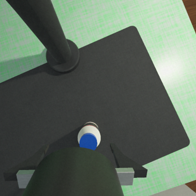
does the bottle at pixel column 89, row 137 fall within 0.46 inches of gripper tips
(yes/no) No.
